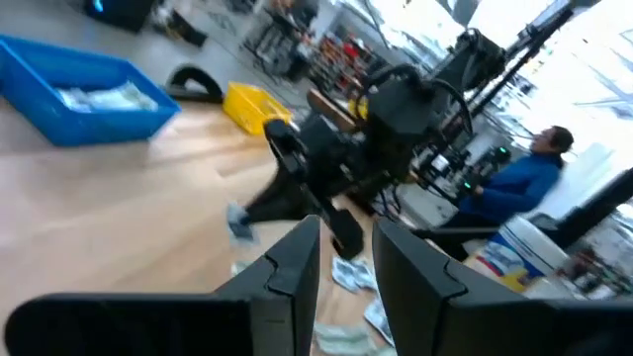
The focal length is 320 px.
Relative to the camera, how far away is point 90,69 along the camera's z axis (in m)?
0.39

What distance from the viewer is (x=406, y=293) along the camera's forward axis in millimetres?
76

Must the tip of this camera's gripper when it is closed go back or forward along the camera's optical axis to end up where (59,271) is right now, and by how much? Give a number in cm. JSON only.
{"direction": "forward", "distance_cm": 12.2}

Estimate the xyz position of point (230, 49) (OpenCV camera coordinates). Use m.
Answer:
(-1.363, -2.045, 4.982)

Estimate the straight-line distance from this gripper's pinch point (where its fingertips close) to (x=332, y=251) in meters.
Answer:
0.41

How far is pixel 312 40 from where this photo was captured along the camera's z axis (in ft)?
16.07

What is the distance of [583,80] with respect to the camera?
12.831 ft

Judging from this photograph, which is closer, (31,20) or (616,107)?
(31,20)

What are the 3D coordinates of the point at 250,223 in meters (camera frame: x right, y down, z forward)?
(-0.075, 0.048, 0.355)

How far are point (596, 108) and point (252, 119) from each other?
16.156 ft

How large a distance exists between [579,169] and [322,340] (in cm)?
488.0

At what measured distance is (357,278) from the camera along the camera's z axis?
49.0 centimetres

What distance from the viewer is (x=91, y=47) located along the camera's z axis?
2410mm

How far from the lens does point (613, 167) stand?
3837mm

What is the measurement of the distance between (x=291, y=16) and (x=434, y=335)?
5.50m

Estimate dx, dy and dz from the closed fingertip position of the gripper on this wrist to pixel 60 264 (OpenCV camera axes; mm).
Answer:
(-202, 43, 126)

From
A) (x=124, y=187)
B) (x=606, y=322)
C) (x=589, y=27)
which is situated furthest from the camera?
(x=589, y=27)

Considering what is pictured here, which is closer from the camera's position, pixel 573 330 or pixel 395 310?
pixel 573 330

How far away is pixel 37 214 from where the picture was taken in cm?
25.4

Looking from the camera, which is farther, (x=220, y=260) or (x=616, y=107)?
(x=616, y=107)

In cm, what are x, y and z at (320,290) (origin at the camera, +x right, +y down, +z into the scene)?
(0.3, 14.0, 41.0)

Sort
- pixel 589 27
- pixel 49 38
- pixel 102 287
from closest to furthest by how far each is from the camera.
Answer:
pixel 102 287, pixel 49 38, pixel 589 27

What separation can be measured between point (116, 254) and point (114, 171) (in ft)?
0.38

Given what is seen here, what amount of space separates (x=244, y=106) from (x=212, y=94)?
0.249 feet

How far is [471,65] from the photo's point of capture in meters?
0.45

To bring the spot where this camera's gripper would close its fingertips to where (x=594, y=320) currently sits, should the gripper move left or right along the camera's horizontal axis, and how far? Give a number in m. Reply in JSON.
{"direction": "right", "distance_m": 0.021}

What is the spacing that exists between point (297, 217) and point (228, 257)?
0.09 m
